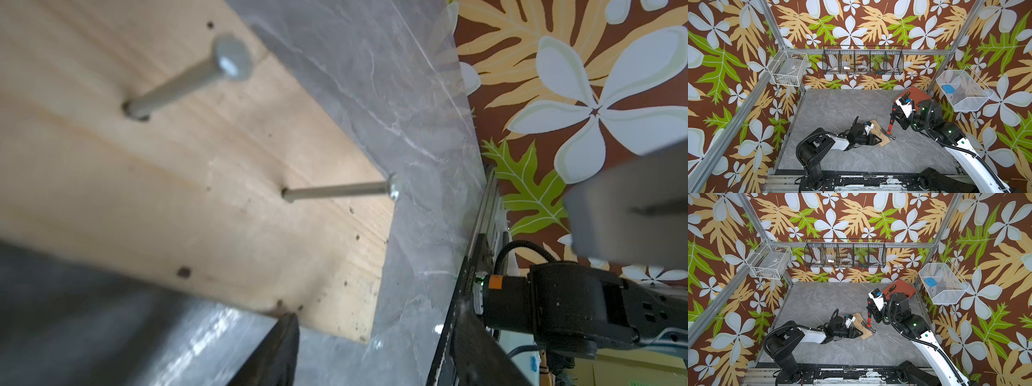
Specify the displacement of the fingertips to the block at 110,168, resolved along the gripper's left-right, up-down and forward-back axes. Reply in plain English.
Estimate: 75 mm left, 53 mm up and 8 mm forward.
